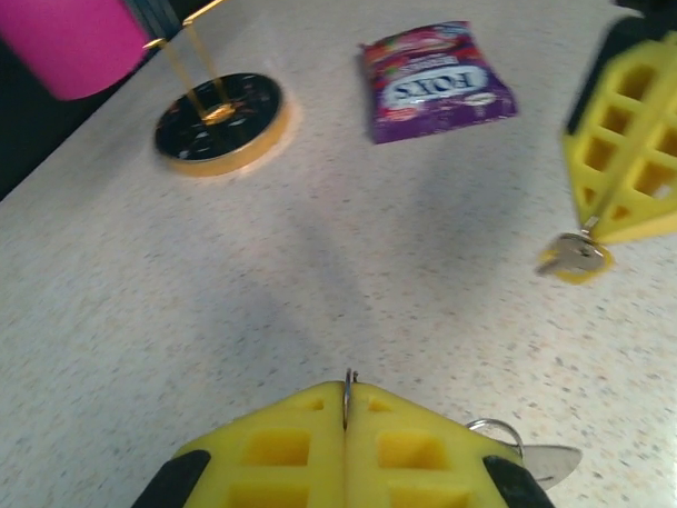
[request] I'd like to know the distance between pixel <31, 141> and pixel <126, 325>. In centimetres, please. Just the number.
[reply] 33.1
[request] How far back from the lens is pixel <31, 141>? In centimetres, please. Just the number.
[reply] 53.1
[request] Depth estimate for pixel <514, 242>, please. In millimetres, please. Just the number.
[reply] 326
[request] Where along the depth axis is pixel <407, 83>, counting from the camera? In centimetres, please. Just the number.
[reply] 41.8
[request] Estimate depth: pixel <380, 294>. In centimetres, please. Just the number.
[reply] 32.6
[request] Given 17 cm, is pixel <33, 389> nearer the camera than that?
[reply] No
